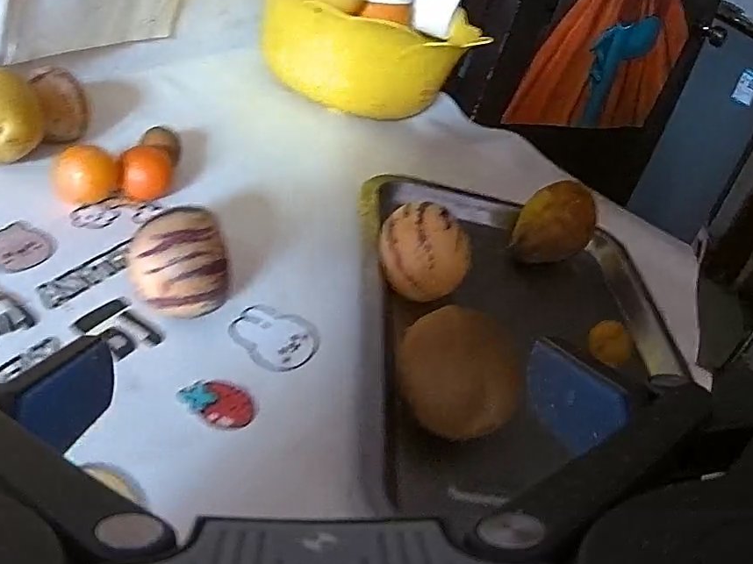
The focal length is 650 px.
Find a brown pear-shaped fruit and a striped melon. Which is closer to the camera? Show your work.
Brown pear-shaped fruit: pixel (556, 222), depth ≈ 41.2 cm
Striped melon: pixel (425, 250), depth ≈ 34.0 cm
Depths: 34.0 < 41.2
Closer to the camera: striped melon
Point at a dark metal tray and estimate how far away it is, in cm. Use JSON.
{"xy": [517, 454], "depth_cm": 27.5}
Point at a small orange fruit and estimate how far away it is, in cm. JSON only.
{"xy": [611, 342], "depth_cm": 33.7}
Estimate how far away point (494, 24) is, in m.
0.86
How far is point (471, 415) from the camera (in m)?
0.26
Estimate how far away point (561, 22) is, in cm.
93.2
